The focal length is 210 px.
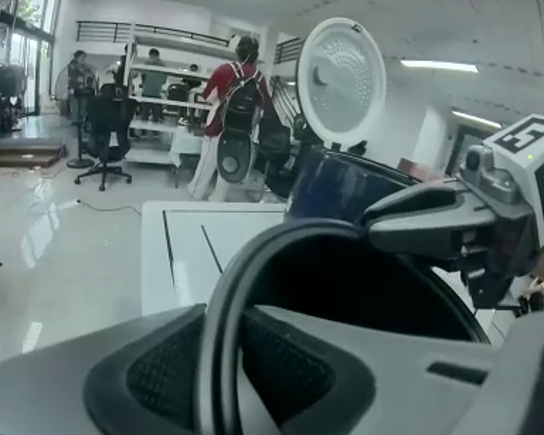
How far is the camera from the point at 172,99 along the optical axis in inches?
98.40

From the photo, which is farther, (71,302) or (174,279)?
(71,302)

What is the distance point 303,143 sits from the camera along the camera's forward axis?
2333mm

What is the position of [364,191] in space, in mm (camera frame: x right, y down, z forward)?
(121, -32, 275)

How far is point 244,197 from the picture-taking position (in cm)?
273.0

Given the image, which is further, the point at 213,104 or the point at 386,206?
the point at 213,104

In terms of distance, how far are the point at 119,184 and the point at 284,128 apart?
224.1 cm

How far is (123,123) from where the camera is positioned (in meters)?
1.754

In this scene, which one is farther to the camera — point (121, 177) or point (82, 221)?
point (121, 177)

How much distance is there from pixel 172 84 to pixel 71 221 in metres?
2.333

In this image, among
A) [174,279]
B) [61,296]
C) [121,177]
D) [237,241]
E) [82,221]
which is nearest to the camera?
[174,279]

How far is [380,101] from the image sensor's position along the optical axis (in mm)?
473

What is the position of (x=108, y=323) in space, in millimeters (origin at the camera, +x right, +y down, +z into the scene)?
(-850, 603, 875)

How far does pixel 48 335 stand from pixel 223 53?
11.761ft

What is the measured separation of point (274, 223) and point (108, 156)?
2193 mm

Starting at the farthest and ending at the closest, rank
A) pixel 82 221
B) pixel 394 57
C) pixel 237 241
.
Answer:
1. pixel 394 57
2. pixel 82 221
3. pixel 237 241

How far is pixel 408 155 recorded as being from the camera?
183.32 inches

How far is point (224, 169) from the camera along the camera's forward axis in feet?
5.712

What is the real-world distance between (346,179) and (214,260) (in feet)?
0.793

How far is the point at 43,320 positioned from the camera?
67.8 centimetres

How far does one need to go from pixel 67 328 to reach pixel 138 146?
301.6 cm

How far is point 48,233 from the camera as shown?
110.7 centimetres

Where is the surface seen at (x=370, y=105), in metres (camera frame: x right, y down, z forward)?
(0.248, -0.264, 0.475)
